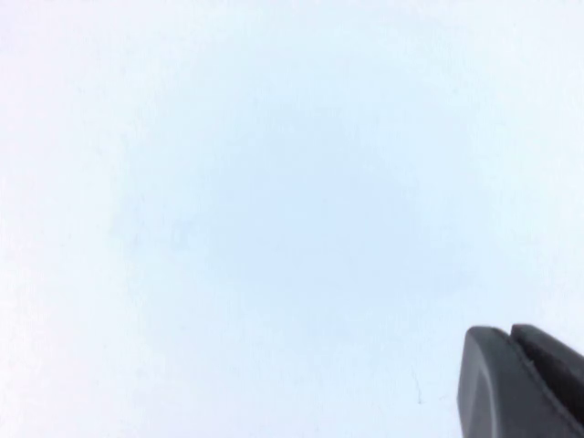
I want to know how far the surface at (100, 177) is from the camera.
43.8 centimeters
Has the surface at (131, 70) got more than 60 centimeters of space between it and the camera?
No
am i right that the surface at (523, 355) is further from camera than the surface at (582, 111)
No
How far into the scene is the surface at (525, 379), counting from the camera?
8.8 centimeters
